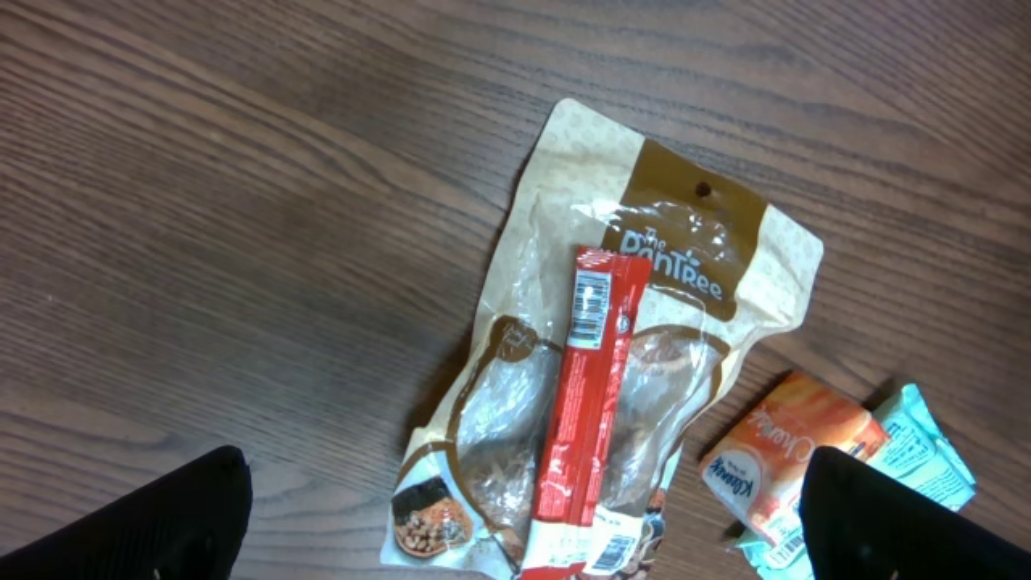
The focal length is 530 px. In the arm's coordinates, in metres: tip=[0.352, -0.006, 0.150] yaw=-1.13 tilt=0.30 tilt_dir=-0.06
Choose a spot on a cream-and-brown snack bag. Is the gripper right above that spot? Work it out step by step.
Cream-and-brown snack bag: pixel (614, 194)
Where the gripper would land: (467, 297)
Error right in the image: about 0.064 m
Error up in the image: about 0.049 m
Image right, in the arm's axes = (cos(yaw), sin(yaw)) = (cos(-1.13), sin(-1.13)) = (0.427, -0.904)
Image up, in the arm's axes = (-sin(yaw), cos(yaw)) = (0.904, 0.427)
Move = error right * image right + error up * image up = 0.064 * (0.427, -0.904) + 0.049 * (0.904, 0.427) = (0.072, -0.037) m
New position = tip + move = (0.352, -0.006) + (0.072, -0.037) = (0.424, -0.043) m
Length of the move = sqrt(0.072^2 + (-0.037)^2) = 0.081 m
Lined up (within 0.02 m)? 0.081 >= 0.02, so no
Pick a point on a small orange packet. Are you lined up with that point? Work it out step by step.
Small orange packet: pixel (803, 418)
Where the gripper would land: (467, 297)
Error right in the image: about 0.158 m
Error up in the image: about -0.056 m
Image right, in the arm's axes = (cos(yaw), sin(yaw)) = (cos(-1.13), sin(-1.13)) = (0.427, -0.904)
Image up, in the arm's axes = (-sin(yaw), cos(yaw)) = (0.904, 0.427)
Move = error right * image right + error up * image up = 0.158 * (0.427, -0.904) + (-0.056) * (0.904, 0.427) = (0.017, -0.167) m
New position = tip + move = (0.352, -0.006) + (0.017, -0.167) = (0.369, -0.173) m
Length of the move = sqrt(0.017^2 + (-0.167)^2) = 0.168 m
Lined up (within 0.02 m)? 0.168 >= 0.02, so no
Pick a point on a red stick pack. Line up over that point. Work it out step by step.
Red stick pack: pixel (609, 273)
Where the gripper would land: (467, 297)
Error right in the image: about 0.058 m
Error up in the image: about 0.017 m
Image right, in the arm's axes = (cos(yaw), sin(yaw)) = (cos(-1.13), sin(-1.13)) = (0.427, -0.904)
Image up, in the arm's axes = (-sin(yaw), cos(yaw)) = (0.904, 0.427)
Move = error right * image right + error up * image up = 0.058 * (0.427, -0.904) + 0.017 * (0.904, 0.427) = (0.040, -0.045) m
New position = tip + move = (0.352, -0.006) + (0.040, -0.045) = (0.392, -0.051) m
Length of the move = sqrt(0.040^2 + (-0.045)^2) = 0.060 m
Lined up before the move (within 0.02 m)? 0.060 >= 0.02, so no
